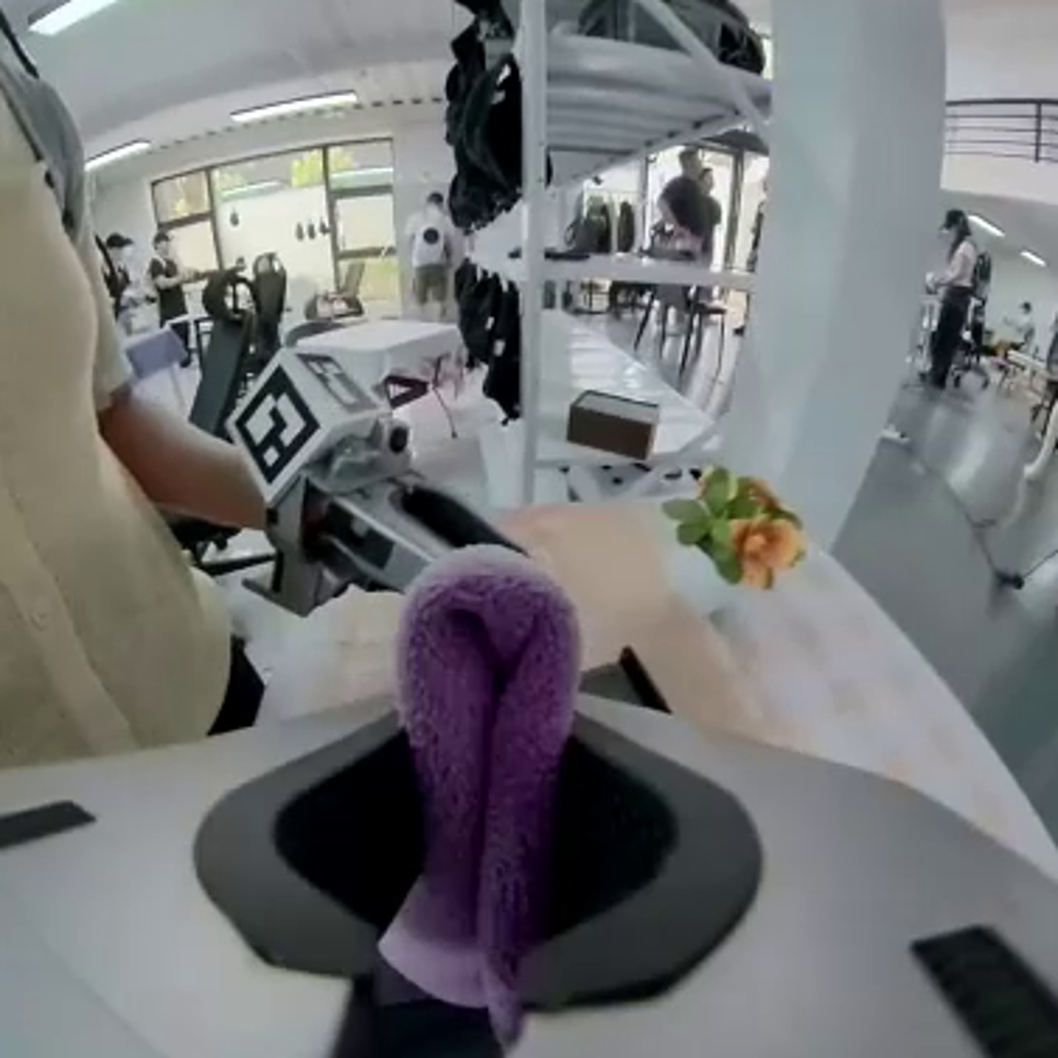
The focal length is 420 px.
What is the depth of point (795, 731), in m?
0.260
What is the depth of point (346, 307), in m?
3.847
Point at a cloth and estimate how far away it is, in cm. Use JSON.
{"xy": [492, 644], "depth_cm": 8.0}
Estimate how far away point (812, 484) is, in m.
0.727
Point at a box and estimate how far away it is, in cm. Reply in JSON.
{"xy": [610, 425], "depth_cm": 97.5}
